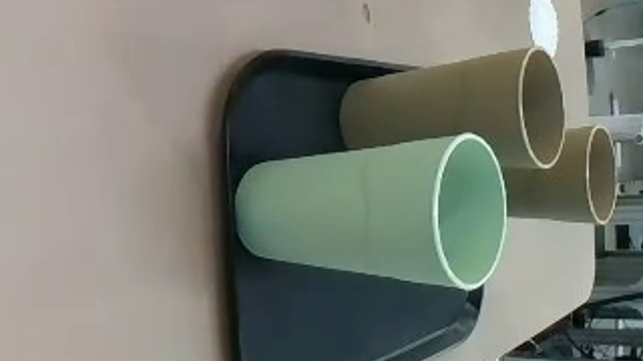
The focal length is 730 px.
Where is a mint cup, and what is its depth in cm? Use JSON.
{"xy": [368, 207], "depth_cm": 39.4}
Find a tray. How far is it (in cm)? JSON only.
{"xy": [296, 331], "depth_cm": 50.4}
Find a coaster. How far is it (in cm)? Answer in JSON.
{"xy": [541, 19], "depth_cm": 95.0}
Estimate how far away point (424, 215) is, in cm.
37.0
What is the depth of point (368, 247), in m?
0.40
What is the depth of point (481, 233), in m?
0.44
